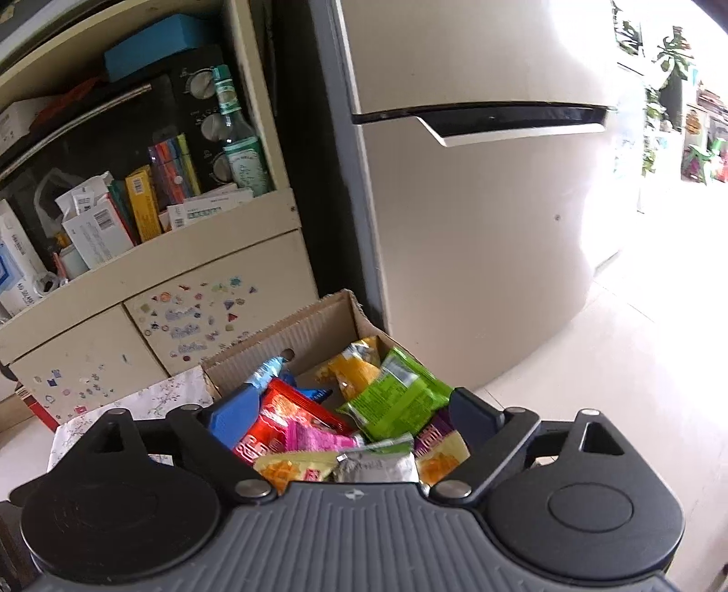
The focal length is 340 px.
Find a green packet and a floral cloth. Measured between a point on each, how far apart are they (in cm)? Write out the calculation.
Green packet: at (400, 401), depth: about 28.5 cm
Floral cloth: at (153, 401), depth: about 43.5 cm
Offset across the image: about 34.9 cm
Depth offset = 43.5 - 28.5 = 15.0 cm
Straight-line distance = sqrt(offset across the image^2 + depth offset^2) = sqrt(34.9^2 + 15.0^2) = 38.0 cm
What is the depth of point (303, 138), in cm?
49.1
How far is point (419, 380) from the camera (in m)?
0.29
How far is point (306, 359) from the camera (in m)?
0.41
